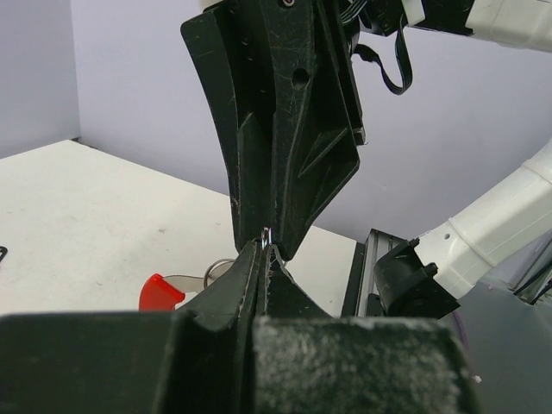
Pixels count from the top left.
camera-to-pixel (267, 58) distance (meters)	0.167
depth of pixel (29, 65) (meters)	0.656
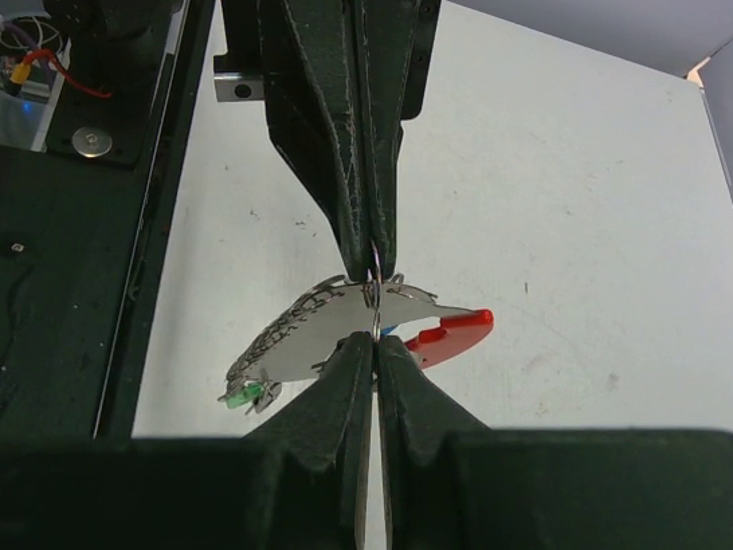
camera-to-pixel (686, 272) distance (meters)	0.622
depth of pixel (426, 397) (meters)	0.095
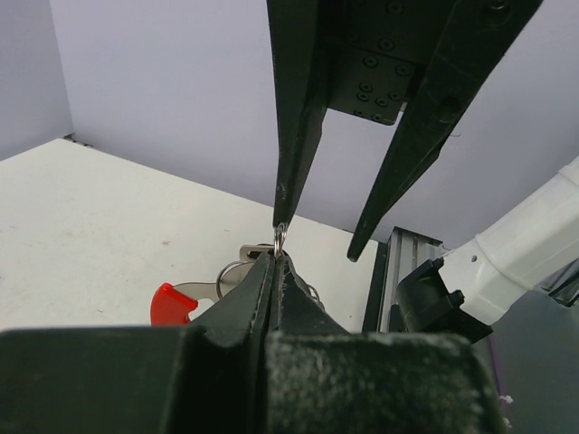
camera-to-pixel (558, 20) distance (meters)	0.447
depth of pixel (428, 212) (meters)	0.644
